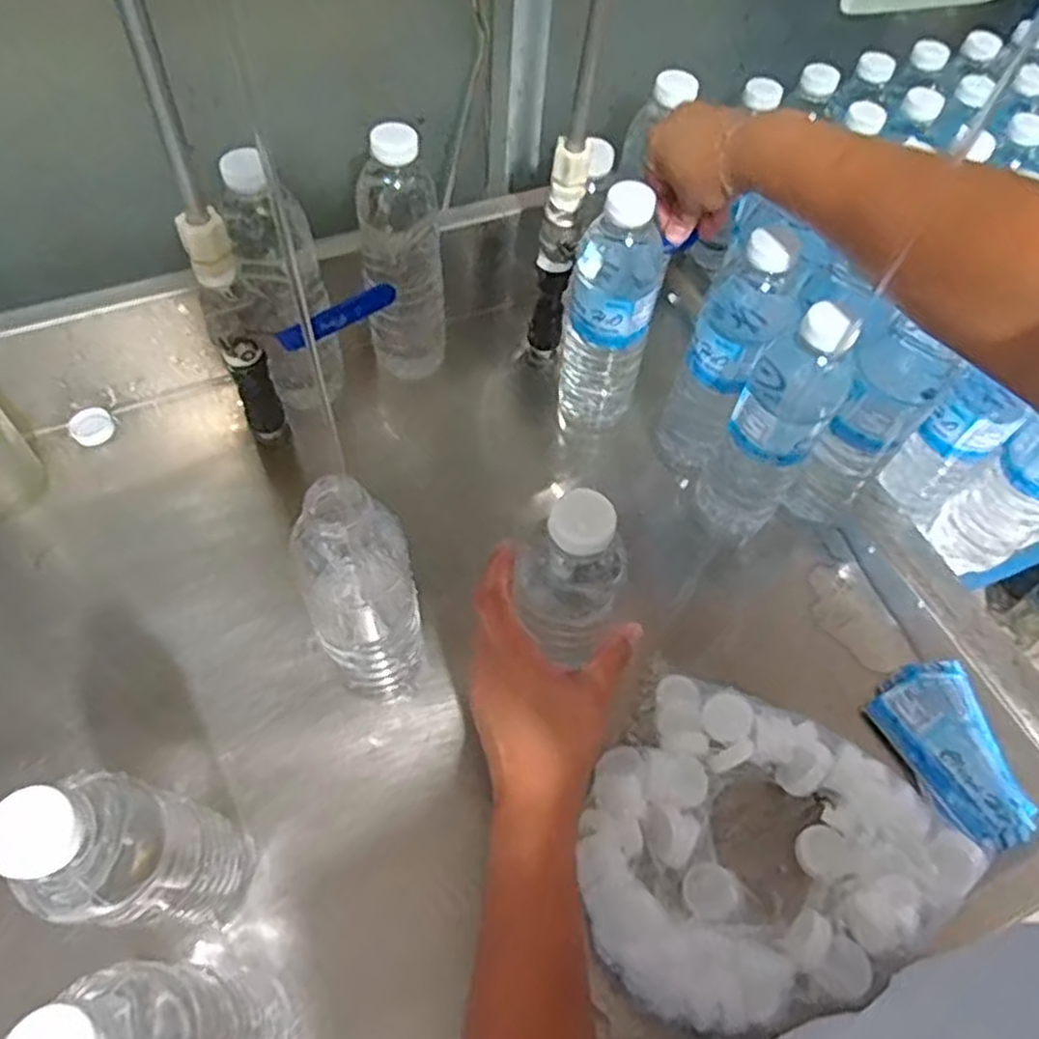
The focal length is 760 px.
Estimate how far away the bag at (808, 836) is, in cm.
45.8
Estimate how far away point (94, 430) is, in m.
0.609
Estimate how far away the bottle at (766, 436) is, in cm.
52.4
